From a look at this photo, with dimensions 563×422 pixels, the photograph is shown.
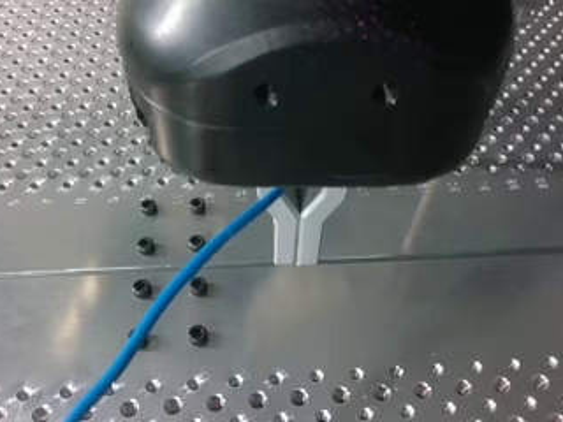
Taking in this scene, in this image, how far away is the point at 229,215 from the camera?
0.329 m

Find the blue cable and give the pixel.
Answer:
(176,285)

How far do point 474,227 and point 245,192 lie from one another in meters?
0.143

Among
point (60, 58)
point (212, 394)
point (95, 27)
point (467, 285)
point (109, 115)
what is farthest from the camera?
point (95, 27)

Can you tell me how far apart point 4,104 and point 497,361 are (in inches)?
14.39

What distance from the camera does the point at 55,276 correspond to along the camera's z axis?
11.47 inches

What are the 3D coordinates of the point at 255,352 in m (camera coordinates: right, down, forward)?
(-0.013, 0.072, 0.269)

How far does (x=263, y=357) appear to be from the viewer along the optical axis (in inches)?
10.54

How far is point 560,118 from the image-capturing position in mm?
415

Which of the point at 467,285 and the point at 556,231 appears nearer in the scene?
the point at 467,285

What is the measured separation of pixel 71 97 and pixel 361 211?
0.233 metres

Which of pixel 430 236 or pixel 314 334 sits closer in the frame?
pixel 314 334

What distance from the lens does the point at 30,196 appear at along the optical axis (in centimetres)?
33.0

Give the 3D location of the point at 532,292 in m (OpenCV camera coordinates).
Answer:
(0.139, 0.046, 0.305)

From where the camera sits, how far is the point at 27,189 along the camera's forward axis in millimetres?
334

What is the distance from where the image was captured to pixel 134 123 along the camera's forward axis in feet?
1.265

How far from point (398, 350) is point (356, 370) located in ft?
0.083

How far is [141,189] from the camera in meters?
0.340
